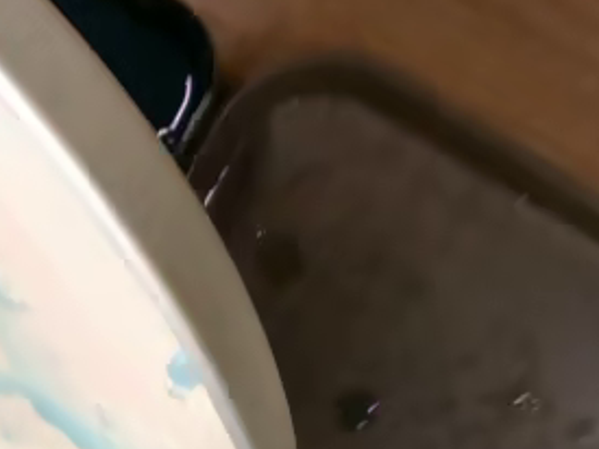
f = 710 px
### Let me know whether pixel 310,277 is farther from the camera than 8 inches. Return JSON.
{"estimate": true}

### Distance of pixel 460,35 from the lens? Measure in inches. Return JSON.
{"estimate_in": 10.5}

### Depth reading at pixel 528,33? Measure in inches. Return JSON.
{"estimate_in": 10.6}

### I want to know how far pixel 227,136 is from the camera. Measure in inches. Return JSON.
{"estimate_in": 10.2}

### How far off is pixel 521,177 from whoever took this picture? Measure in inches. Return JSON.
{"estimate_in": 10.6}

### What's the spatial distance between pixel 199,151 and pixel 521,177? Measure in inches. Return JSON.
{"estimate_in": 4.8}

